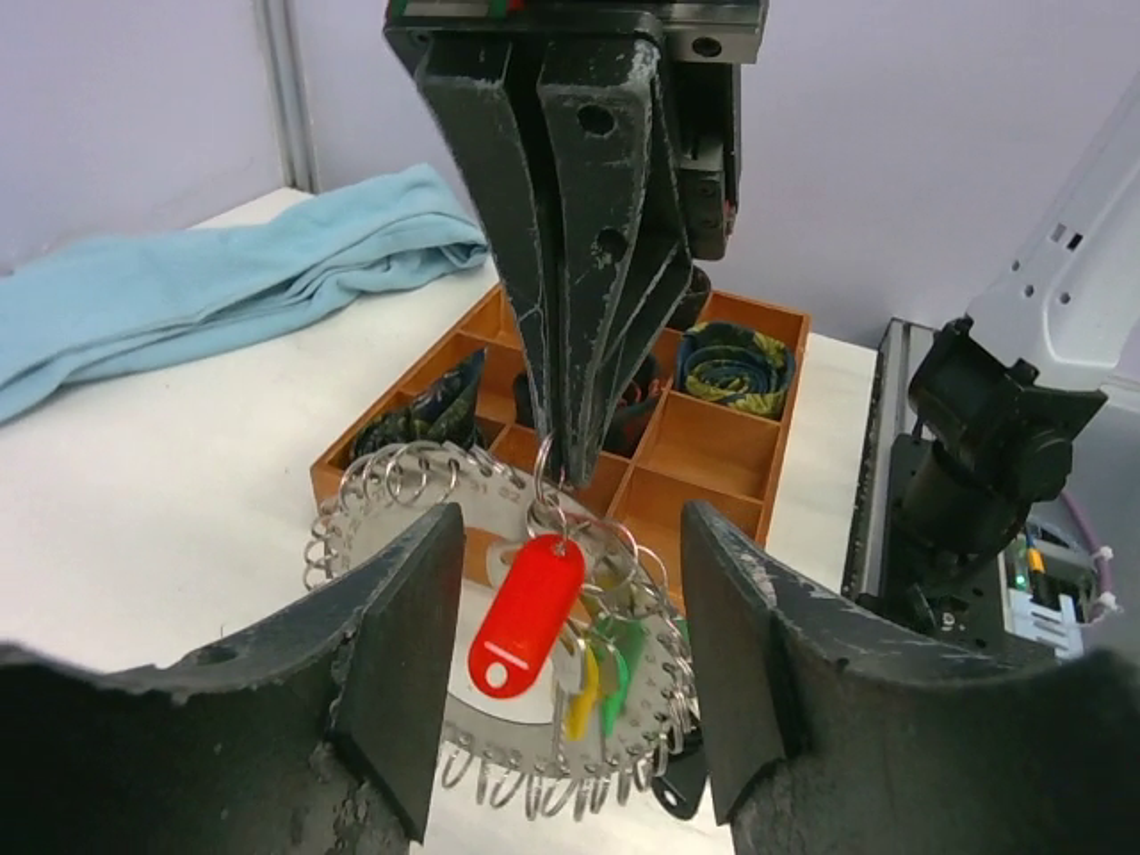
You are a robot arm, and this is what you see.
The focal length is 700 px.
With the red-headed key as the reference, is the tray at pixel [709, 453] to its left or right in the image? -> right
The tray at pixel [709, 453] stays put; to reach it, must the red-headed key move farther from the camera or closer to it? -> farther
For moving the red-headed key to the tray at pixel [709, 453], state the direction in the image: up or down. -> up
